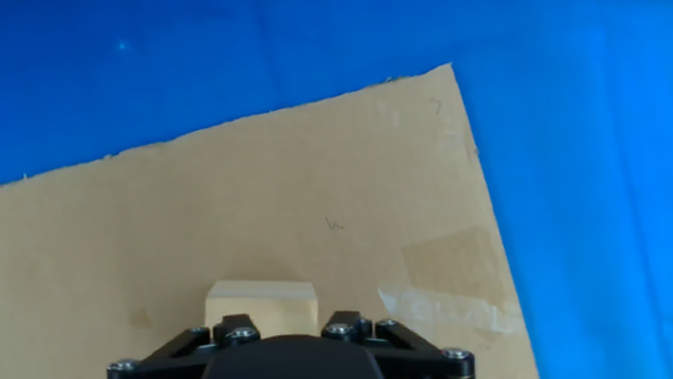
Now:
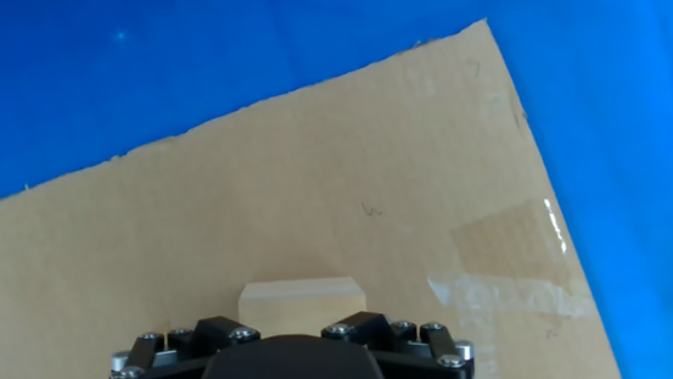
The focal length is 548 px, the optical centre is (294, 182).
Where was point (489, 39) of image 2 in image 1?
[452, 81]
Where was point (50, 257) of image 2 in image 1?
[41, 242]
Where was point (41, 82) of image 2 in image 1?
[46, 83]
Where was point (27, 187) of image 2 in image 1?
[25, 176]
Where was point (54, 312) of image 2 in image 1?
[40, 291]
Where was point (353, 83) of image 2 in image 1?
[327, 109]
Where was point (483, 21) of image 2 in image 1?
[448, 65]
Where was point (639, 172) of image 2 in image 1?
[574, 210]
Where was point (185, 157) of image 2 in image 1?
[171, 162]
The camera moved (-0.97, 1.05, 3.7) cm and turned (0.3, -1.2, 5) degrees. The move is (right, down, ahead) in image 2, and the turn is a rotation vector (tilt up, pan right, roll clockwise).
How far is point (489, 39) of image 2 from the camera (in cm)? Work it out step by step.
Same point in image 1: (452, 81)
Lens distortion: small
Corrected for the turn = (452, 81) rotated by (-0.3, 1.2, -5) degrees = (455, 69)
Shift in x = 455 - 489 = -34 px
Pixels from centre = 455 - 294 = 161 px
Depth = (focal length * move right - pixels from centre * move ahead) / shift = (548 * (-0.97) - 161 * 3.7) / (-34) = (-531.56 - 595.7) / (-34) = -1127.26 / (-34) = 33.2 cm
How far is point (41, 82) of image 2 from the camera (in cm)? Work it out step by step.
Same point in image 1: (46, 83)
Lens distortion: small
Corrected for the turn = (46, 83) rotated by (-0.3, 1.2, -5) degrees = (52, 108)
Shift in y = 108 - 82 = 26 px
Pixels from centre = 108 - 182 = -74 px
Depth = (focal length * move down - pixels from centre * move ahead) / shift = (548 * 1.05 - (-74) * 3.7) / 26 = (575.4 - (-273.8)) / 26 = 849.2 / 26 = 32.7 cm
